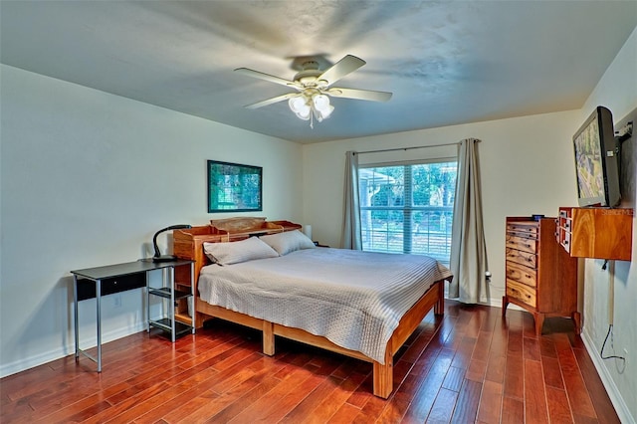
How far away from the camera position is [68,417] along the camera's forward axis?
2.03 metres

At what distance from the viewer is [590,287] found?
3006 millimetres

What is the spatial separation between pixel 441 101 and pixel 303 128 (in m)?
1.96

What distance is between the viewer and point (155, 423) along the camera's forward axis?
1.97 metres

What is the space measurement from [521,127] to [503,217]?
115cm

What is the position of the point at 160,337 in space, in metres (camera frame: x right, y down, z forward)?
(-1.61, 1.28, 3.26)

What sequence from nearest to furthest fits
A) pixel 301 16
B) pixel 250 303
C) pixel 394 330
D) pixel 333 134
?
pixel 301 16 → pixel 394 330 → pixel 250 303 → pixel 333 134

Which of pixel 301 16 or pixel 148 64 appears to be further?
pixel 148 64

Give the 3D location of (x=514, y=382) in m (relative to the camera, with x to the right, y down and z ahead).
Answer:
(1.47, 1.28, 2.40)

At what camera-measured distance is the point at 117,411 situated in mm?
2088

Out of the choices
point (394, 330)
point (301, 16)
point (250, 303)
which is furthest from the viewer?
point (250, 303)

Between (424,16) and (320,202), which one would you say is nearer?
(424,16)

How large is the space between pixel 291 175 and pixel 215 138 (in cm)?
167

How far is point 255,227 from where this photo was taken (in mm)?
4543

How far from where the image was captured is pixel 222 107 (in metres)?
3.58

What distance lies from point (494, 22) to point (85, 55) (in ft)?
9.08

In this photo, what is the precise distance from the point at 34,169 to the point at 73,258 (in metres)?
0.83

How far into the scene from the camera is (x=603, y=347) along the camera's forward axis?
247 cm

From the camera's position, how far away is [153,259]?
10.9 feet

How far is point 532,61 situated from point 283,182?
378 centimetres

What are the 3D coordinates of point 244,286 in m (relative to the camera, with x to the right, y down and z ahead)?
(-0.71, 0.71, 3.05)

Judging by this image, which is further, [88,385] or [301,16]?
[88,385]

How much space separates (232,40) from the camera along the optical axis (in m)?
2.09
